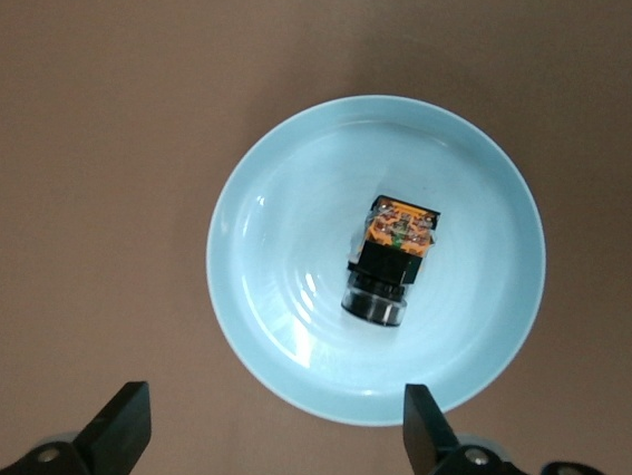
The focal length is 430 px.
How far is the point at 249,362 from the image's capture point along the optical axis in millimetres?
251

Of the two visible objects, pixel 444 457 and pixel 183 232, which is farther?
pixel 183 232

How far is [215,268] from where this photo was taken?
251 mm

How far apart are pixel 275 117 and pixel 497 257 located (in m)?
0.150

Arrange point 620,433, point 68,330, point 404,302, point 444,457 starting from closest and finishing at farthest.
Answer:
point 444,457 → point 404,302 → point 620,433 → point 68,330

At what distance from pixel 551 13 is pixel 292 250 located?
0.190m

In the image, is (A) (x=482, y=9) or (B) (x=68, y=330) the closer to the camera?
(A) (x=482, y=9)

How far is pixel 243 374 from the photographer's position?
27.4 centimetres

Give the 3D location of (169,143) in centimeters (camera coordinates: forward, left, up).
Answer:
(26.2, 8.9, 5.8)

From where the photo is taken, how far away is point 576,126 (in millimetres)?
239

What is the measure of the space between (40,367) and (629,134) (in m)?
0.390

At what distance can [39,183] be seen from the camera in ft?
0.896

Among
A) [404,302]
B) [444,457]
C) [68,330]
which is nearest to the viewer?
[444,457]

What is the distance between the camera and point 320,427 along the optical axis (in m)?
0.273

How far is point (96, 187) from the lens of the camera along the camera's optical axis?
10.62 inches

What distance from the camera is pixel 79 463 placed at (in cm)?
9.9

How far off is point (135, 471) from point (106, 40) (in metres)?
0.283

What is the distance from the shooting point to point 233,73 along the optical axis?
25.4 cm

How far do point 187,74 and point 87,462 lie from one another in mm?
216

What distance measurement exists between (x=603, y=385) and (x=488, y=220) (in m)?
0.120

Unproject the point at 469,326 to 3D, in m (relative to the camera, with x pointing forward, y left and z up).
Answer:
(0.252, -0.089, -0.051)

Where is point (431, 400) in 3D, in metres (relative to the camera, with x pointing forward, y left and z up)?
(0.135, -0.036, -0.051)

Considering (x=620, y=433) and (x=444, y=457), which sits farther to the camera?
(x=620, y=433)
